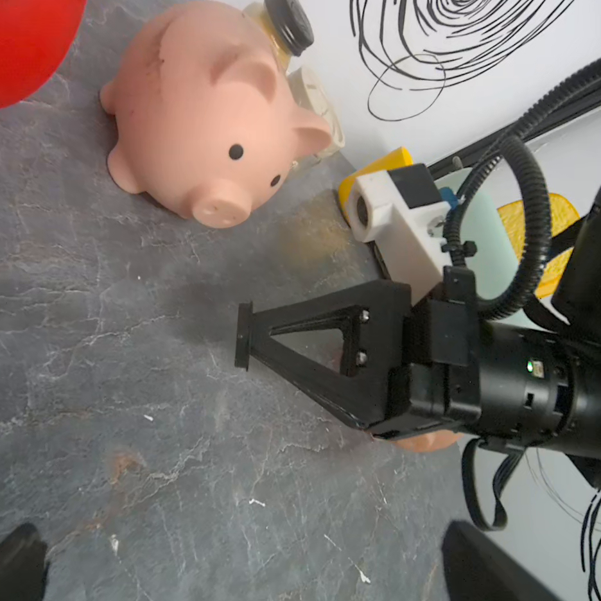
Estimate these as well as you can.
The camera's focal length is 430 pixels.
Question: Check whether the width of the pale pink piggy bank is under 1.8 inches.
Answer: no

